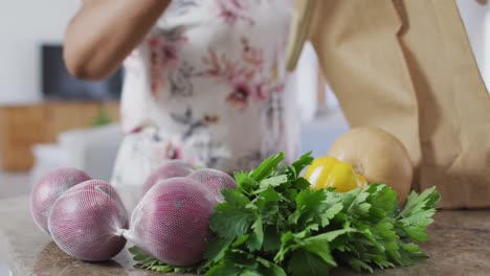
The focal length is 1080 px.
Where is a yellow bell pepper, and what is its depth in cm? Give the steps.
Position in the image: (333, 175)
Opposite edges: (307, 169), (366, 182)
Size in pixels = sqrt((366 - 307)^2 + (182 - 169)^2) = 60 px
Real size ≈ 7.0 cm
Depth = focal length * real size / size in pixels = 1080 * 7.0 / 60 = 126.0 cm
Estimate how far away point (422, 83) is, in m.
1.450
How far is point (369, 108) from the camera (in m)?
1.500
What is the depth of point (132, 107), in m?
1.823
